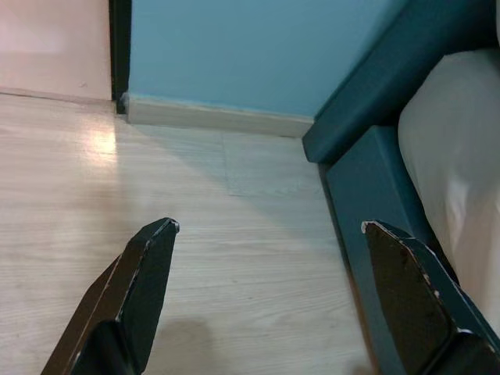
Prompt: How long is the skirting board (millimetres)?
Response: 457 millimeters

